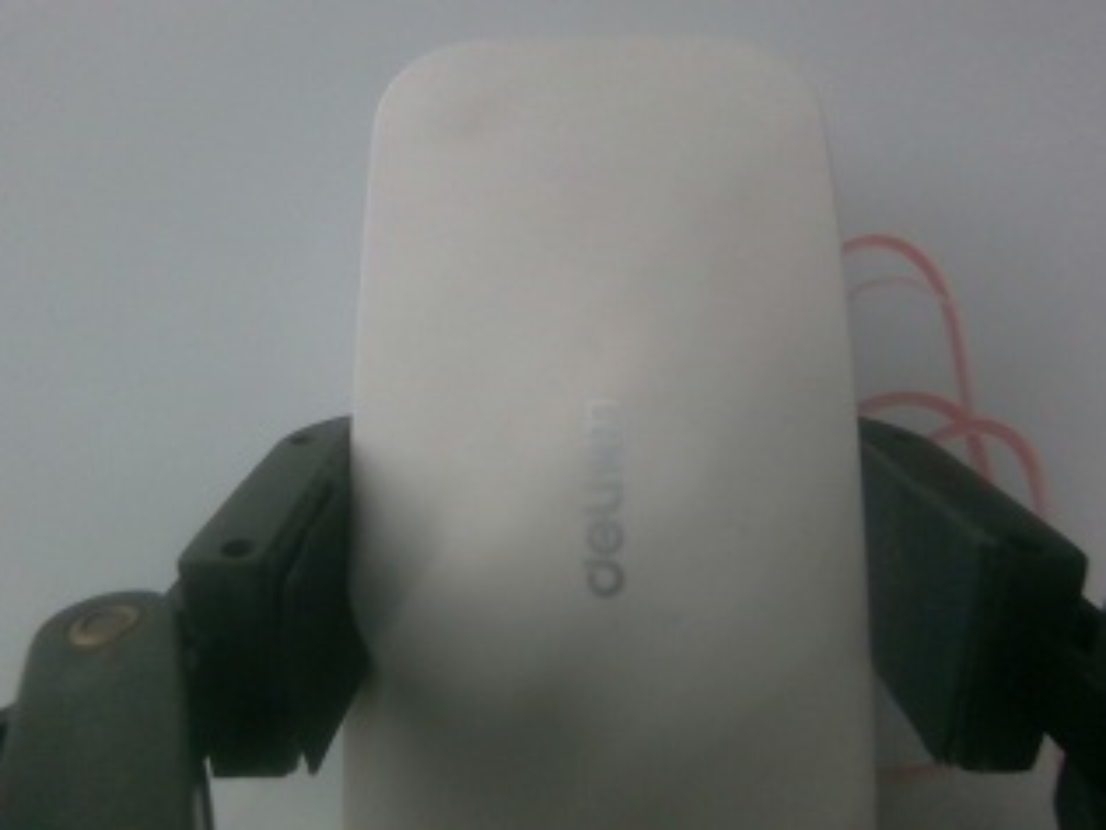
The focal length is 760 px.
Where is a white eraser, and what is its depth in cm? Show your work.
Pixel: (610, 576)
Endpoints: (355, 439), (855, 439)
Size in the image = 855 − 355 = 500 px
Actual size ≈ 5.9 cm
Depth = focal length × actual size ÷ size in the image = 760 × 5.9 ÷ 500 = 9.0 cm
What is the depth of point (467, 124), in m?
0.097
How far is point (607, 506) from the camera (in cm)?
8.8
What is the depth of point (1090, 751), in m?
0.064
